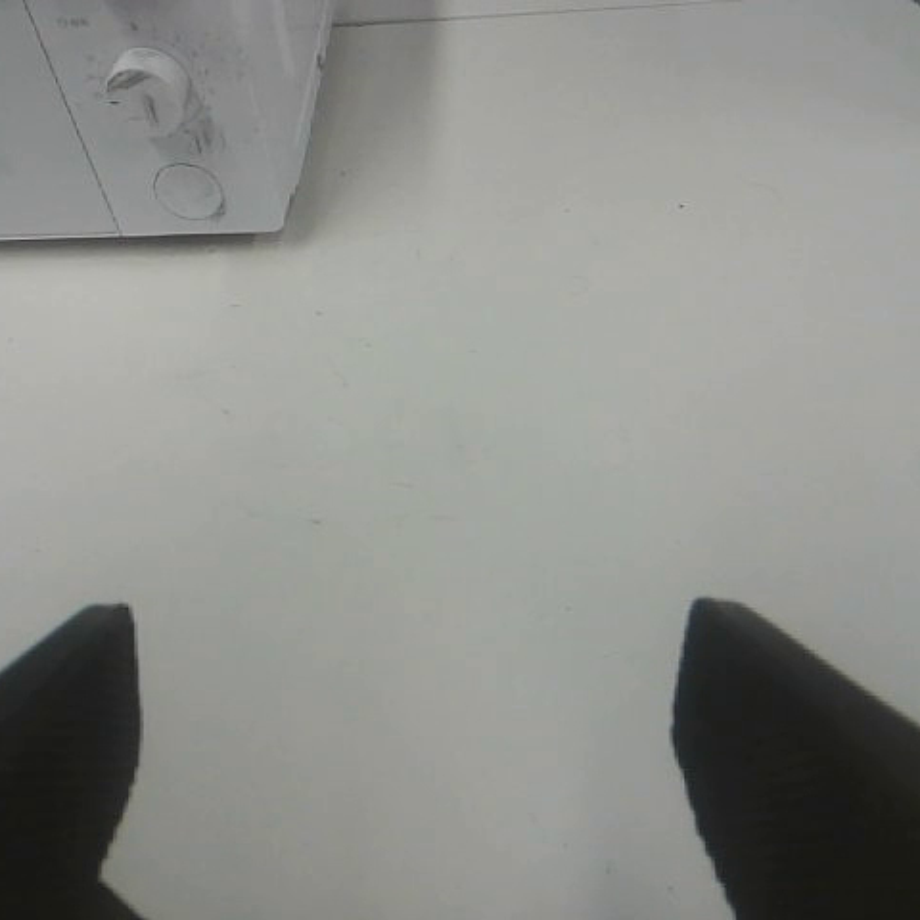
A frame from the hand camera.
Is the gripper going to be short of the round button @ [188, 192] even after moving 700 millimetres in the direction it points? Answer: No
What's the left-right separation from the fingertips to the round button @ [188, 192] (mm)? Positive means right. Answer: -106
how far is the round button @ [188, 192] off the gripper line vertically in the hand cam
(Unit: mm) Count down as positive. Answer: -5
